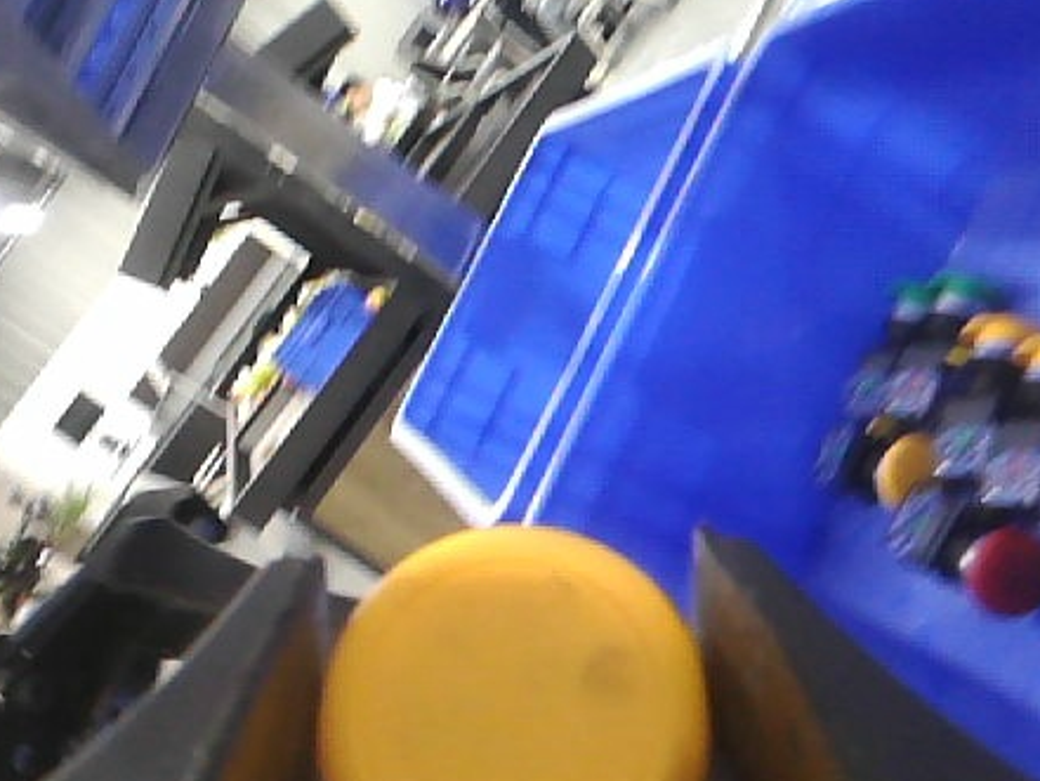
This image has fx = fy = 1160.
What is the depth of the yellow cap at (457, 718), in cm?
10.5
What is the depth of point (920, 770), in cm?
7.8
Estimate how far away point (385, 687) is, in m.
0.11
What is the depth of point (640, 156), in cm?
97.5
